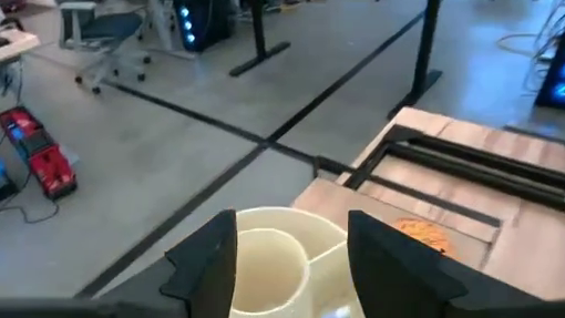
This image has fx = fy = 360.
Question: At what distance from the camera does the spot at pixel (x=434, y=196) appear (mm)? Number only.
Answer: 624

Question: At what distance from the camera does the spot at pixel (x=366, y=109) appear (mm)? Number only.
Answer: 2394

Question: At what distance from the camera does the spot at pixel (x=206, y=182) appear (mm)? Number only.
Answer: 1866

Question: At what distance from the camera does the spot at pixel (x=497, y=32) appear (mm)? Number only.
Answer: 3311

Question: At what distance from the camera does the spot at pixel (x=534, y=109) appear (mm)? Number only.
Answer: 2284

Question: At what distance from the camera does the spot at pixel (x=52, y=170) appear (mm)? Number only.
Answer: 1755

